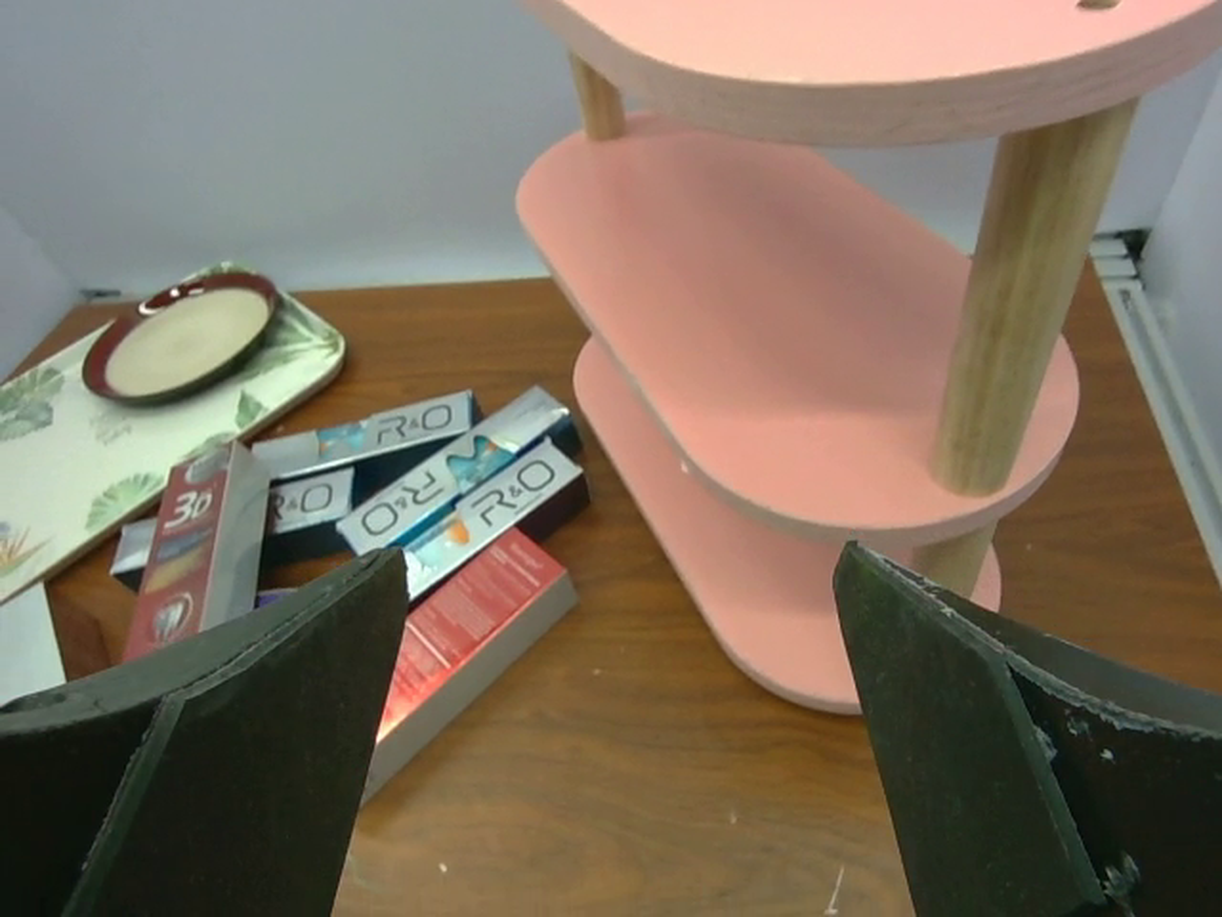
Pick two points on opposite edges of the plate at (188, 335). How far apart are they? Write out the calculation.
Real span ≈ 19.9 cm
Opposite edges: (89, 387), (275, 294)
Span in pixels = √((275 − 89)² + (387 − 294)²) = 208 px
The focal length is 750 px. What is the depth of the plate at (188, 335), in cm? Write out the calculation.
Distance = focal length × real span ÷ span in pixels = 750 × 19.9 ÷ 208 = 71.8 cm
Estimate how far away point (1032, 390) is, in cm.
24.6
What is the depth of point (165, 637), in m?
0.447
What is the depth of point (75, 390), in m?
0.766
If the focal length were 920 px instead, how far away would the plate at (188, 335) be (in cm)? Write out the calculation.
Distance = focal length × real span ÷ span in pixels = 920 × 19.9 ÷ 208 = 88.0 cm
